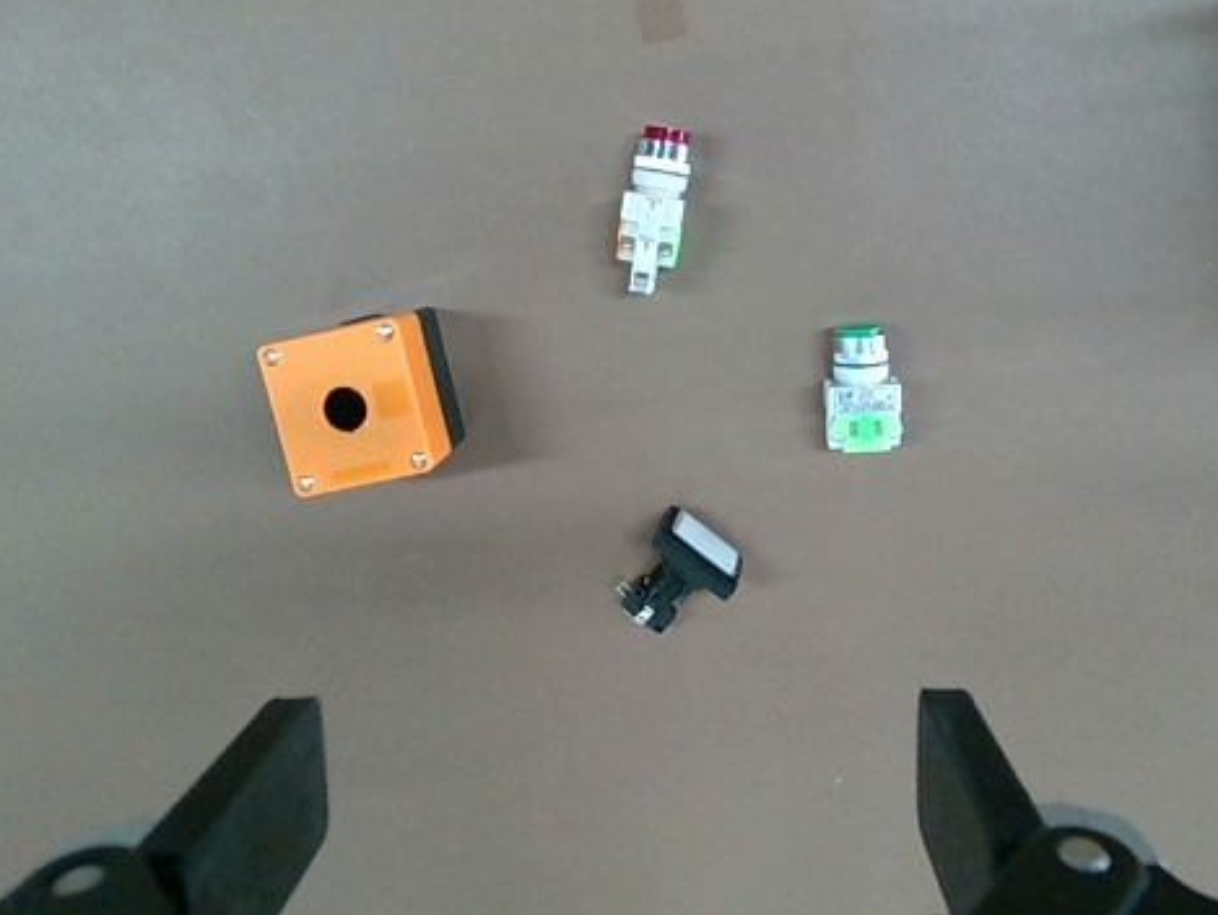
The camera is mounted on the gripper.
For a two-finger grasp, how wide is the orange box?
about 0.086 m
Find the distance between the orange box and the camera.
about 0.500 m
